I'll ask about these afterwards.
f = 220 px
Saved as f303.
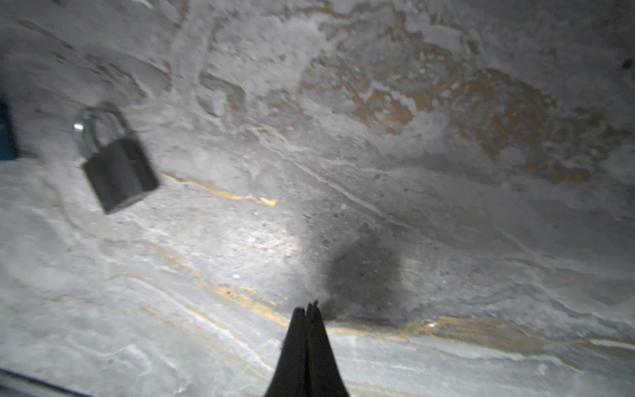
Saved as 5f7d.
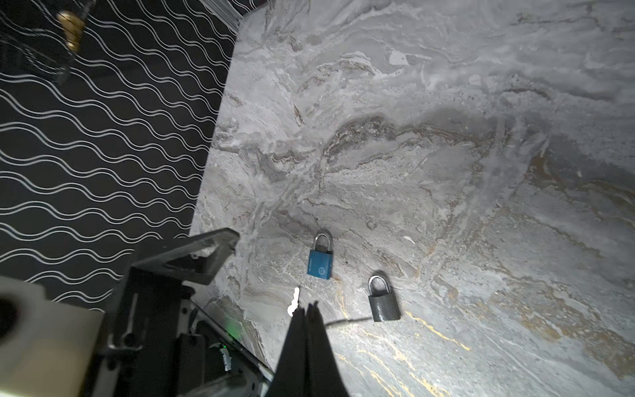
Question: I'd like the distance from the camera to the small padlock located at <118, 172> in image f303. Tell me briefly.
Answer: 0.113 metres, roughly.

